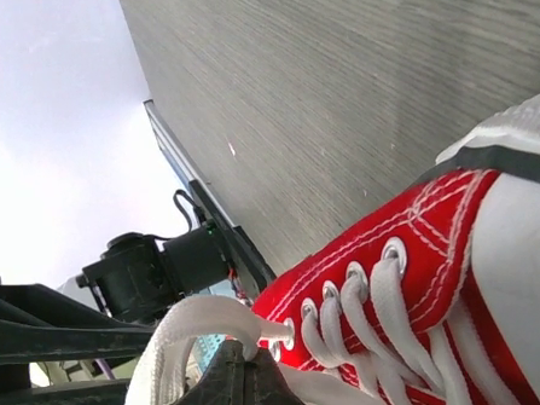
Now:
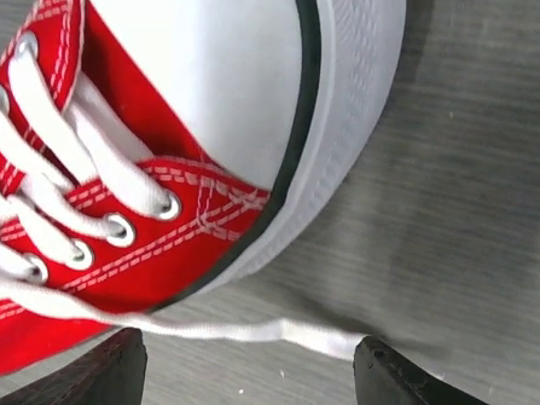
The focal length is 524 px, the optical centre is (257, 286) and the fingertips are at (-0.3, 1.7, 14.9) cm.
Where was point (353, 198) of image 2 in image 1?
out of view
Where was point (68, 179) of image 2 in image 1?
[414, 374]
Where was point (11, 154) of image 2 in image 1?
[360, 333]
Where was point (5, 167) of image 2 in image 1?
[350, 336]
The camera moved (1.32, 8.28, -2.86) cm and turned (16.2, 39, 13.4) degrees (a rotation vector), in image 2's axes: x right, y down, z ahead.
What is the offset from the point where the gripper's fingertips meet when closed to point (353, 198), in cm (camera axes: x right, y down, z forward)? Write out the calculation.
In image 1: out of view, so can't triangulate
Depth by eye ≈ 15.3 cm
Right of the camera = (x - centre x) · depth / focal length = (353 - 257) · 15.3 / 524 = 2.8 cm
Down from the camera = (y - centre y) · depth / focal length = (198 - 286) · 15.3 / 524 = -2.6 cm
From the fingertips = (right, down, depth) - fingertips = (2.8, -2.6, 15.3) - (-0.3, 1.7, 14.9) = (3.1, -4.3, 0.4) cm
Between the fingers? no
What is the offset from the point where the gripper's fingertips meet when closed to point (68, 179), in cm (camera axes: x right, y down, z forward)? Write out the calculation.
In image 1: (414, 374)
Lens distortion: small
Corrected for the turn = (414, 374) rotated by (-16.2, -39, -13.4) degrees = (79, 548)
Parallax in y = 548 - 179 = 369 px
Pixels from centre = 548 - 286 = 262 px
Depth = (focal length · move down - pixels from centre · move ahead) / parallax = (524 · 8.28 - 262 · (-2.86)) / 369 = (4338.72 - (-749.32)) / 369 = 5088.04 / 369 = 13.8 cm
Right of the camera = (x - centre x) · depth / focal length = (68 - 257) · 13.8 / 524 = -5.0 cm
Down from the camera = (y - centre y) · depth / focal length = (179 - 286) · 13.8 / 524 = -2.8 cm
From the fingertips = (right, down, depth) - fingertips = (-5.0, -2.8, 13.8) - (-0.3, 1.7, 14.9) = (-4.7, -4.5, -1.1) cm
Between the fingers? no
